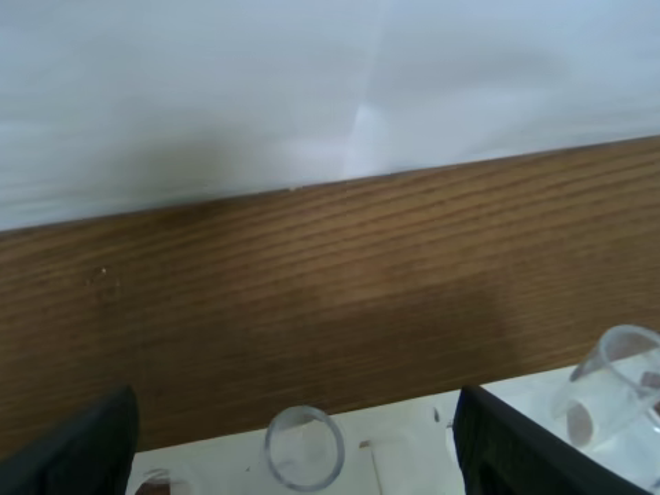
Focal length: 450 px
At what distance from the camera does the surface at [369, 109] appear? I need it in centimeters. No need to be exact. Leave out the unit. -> 24
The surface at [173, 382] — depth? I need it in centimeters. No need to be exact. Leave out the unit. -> 21
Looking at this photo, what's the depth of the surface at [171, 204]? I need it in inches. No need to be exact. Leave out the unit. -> 10
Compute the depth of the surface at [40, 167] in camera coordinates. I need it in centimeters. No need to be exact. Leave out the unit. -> 21
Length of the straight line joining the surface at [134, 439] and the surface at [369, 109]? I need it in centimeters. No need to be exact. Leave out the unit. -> 20
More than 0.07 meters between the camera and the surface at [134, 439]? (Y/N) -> Y.
